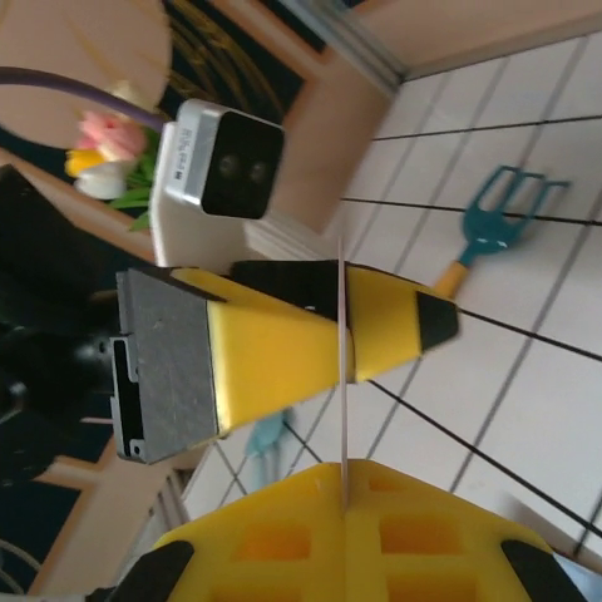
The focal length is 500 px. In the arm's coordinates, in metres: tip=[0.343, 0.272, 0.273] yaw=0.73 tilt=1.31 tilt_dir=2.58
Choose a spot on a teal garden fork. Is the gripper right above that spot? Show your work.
Teal garden fork: at (504, 212)
Going straight down, the gripper lands: right of the image
Offset right in the image ≈ -0.035 m
Offset up in the image ≈ 0.332 m
Image right, in the arm's axes = (cos(yaw), sin(yaw)) = (cos(0.73), sin(0.73)) = (0.745, 0.667)
Image up, in the arm's axes = (-sin(yaw), cos(yaw)) = (-0.667, 0.745)
Move = offset right * image right + offset up * image up = -0.035 * (0.745, 0.667) + 0.332 * (-0.667, 0.745) = (-0.248, 0.224) m
Target = tip + move = (0.343, 0.272) + (-0.248, 0.224) = (0.095, 0.496) m
Distance to move = sqrt((-0.248)^2 + 0.224^2) = 0.334 m
Lined up (within 0.02 m)? 0.334 >= 0.02, so no
